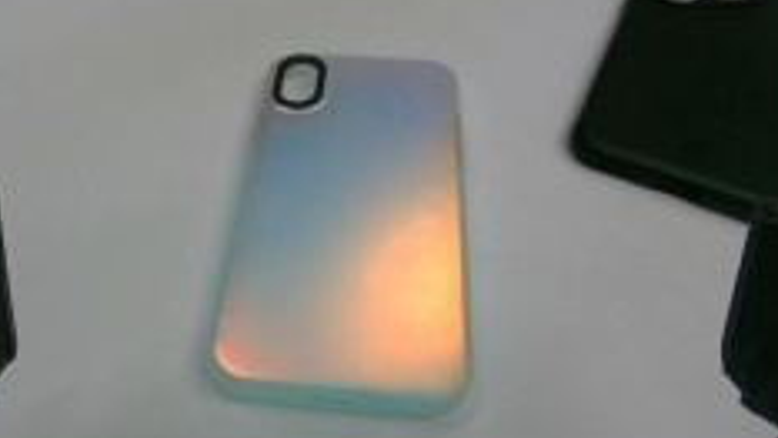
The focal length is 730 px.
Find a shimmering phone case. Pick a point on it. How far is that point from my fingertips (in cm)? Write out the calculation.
Where the fingertips would meet: pixel (366, 236), depth ≈ 11.2 cm
Shimmering phone case: pixel (352, 245), depth ≈ 23.6 cm
Ahead = object depth − fingertip depth = 23.6 − 11.2 = 12.4 cm
Right of the fingertips ≈ 0.7 cm
Down from the fingertips ≈ 1.0 cm
Straight-line distance = √(ahead² + right² + down²) = √(12.4² + 0.7² + 1.0²) = 12.5 cm
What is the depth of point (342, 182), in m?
0.254
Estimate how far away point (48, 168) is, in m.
0.258
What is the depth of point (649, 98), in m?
0.271
